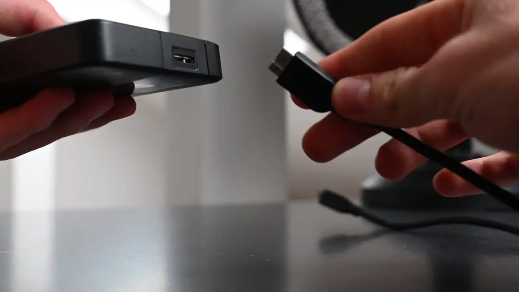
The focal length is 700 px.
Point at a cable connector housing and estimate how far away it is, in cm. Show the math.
Location: (305, 80)
Edges: (276, 56), (333, 106)
Size in pixels = √((333 − 276)² + (106 − 56)²) = 76 px
Actual size ≈ 3.3 cm
Depth = focal length × actual size ÷ size in pixels = 700 × 3.3 ÷ 76 = 30.4 cm
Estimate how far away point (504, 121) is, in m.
0.243
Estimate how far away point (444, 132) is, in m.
0.385
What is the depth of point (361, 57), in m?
0.361
